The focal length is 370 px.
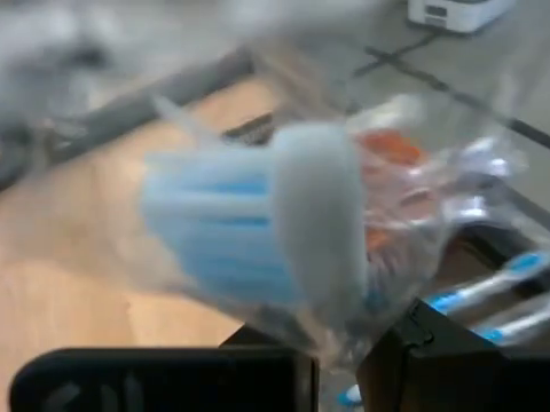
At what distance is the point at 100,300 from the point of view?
37.8cm

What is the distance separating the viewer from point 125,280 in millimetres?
388

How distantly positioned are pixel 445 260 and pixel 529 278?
0.268 ft

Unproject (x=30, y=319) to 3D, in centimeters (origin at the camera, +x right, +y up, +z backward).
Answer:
(-24.7, -11.5, -38.3)

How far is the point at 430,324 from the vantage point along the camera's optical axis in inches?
2.50

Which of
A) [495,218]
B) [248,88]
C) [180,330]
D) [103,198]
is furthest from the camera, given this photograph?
[248,88]

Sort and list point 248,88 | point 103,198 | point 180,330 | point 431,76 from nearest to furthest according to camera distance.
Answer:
1. point 180,330
2. point 103,198
3. point 248,88
4. point 431,76

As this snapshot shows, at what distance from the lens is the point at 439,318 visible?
0.066m

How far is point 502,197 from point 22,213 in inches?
21.79

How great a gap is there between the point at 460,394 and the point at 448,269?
30.1 cm

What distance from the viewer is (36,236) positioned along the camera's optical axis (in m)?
0.465

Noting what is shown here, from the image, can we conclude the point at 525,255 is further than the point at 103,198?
No

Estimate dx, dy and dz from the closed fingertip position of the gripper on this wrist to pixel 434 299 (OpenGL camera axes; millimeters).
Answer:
(101, -50, -156)

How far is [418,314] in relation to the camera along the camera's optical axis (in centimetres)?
6.8

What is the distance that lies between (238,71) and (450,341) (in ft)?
2.037

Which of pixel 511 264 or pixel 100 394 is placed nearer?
pixel 100 394

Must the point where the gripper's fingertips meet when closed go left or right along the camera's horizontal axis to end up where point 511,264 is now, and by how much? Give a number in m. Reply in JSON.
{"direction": "right", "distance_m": 0.149}

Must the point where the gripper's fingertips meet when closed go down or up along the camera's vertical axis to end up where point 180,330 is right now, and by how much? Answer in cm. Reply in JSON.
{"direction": "down", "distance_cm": 9.3}

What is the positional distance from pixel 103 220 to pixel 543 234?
1.457 feet

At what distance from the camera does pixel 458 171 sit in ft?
0.904

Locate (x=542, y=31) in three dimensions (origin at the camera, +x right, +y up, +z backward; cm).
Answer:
(150.0, 98.0, -198.7)

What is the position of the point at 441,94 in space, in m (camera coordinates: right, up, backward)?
(0.824, 0.552, -1.784)

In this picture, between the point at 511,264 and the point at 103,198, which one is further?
the point at 103,198

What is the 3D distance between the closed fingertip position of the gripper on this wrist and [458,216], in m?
0.170

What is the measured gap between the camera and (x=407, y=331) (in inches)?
2.42

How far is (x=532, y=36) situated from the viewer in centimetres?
197.6

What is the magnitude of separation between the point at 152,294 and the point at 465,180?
0.300 metres
